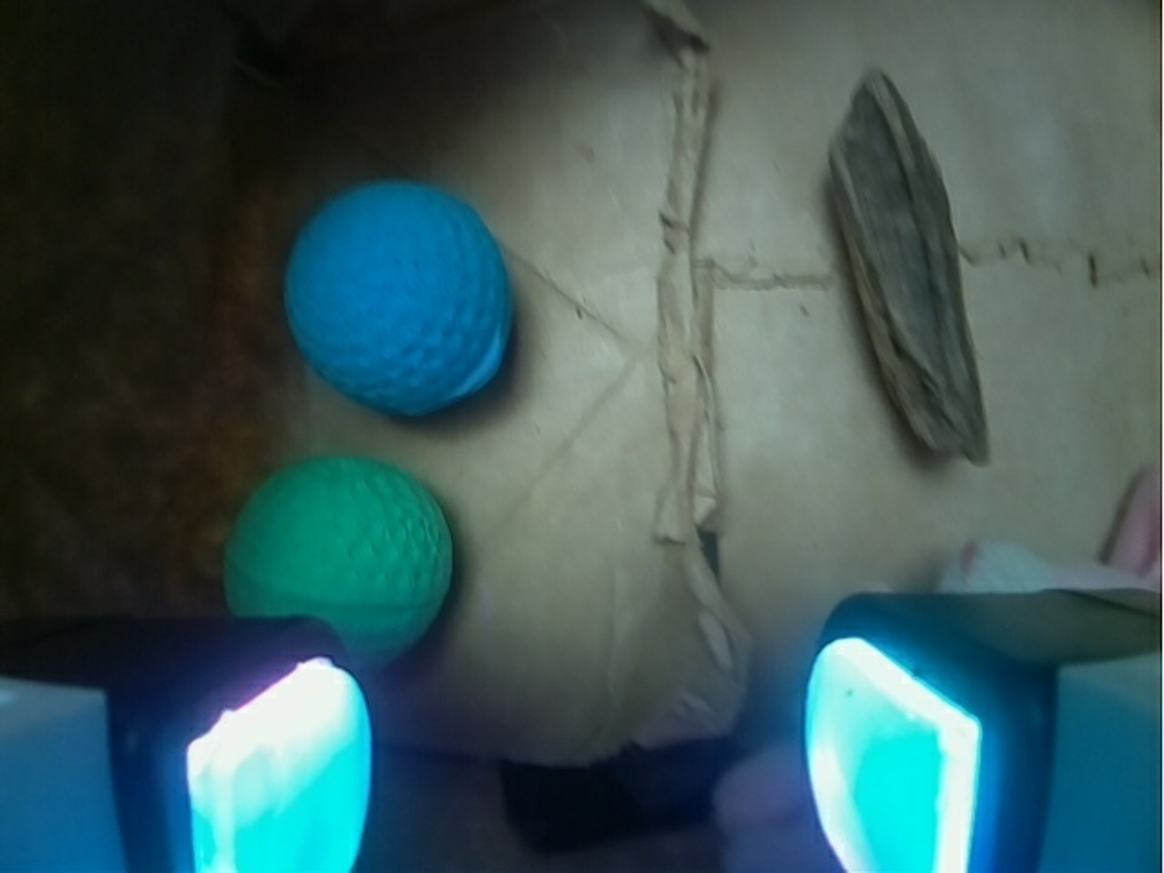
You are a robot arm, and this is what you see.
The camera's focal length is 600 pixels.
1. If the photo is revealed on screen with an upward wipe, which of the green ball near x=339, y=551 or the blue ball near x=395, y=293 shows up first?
the green ball
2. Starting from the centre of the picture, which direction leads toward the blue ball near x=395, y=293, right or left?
left
